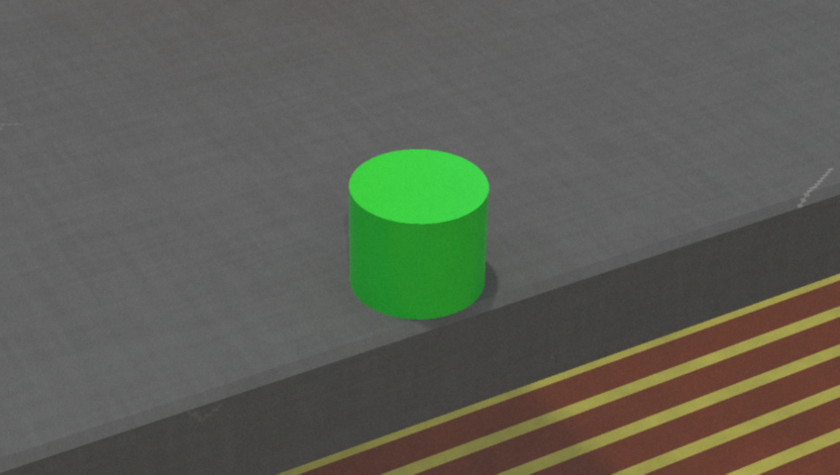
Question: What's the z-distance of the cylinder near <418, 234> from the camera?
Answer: 36.6 cm

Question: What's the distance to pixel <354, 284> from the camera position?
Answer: 38.5 cm

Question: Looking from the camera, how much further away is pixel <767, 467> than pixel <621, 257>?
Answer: 115.9 cm

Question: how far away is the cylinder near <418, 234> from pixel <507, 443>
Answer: 123.4 cm

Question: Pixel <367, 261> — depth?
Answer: 37.5 cm

